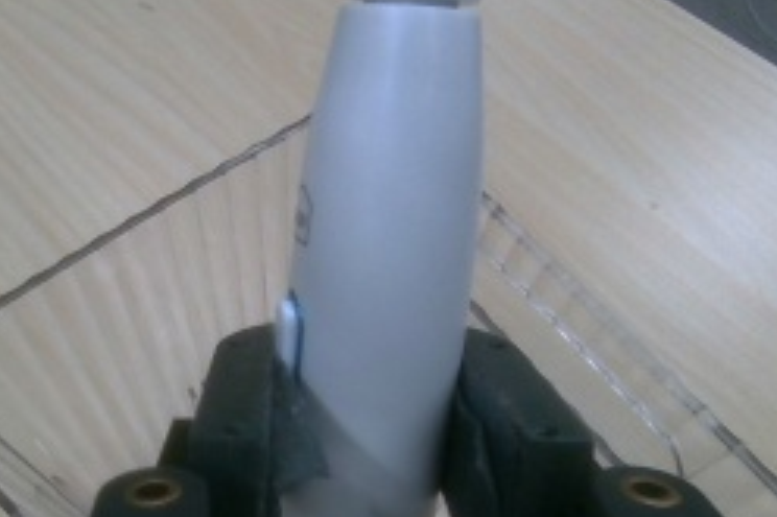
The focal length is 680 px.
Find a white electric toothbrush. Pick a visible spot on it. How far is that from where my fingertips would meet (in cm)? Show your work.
Where the fingertips would meet: at (350, 374), depth ~ 11.2 cm
White electric toothbrush: at (374, 311), depth ~ 8.2 cm
Ahead = object depth - fingertip depth = 8.2 - 11.2 = -3.0 cm
Right of the fingertips ~ 0.1 cm
Down from the fingertips ~ -0.9 cm
Distance = sqrt(ahead**2 + right**2 + down**2) = sqrt((-3.0)**2 + 0.1**2 + (-0.9)**2) = 3.1 cm
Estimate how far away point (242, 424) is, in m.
0.074
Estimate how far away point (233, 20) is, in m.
0.301
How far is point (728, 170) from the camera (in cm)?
27.2
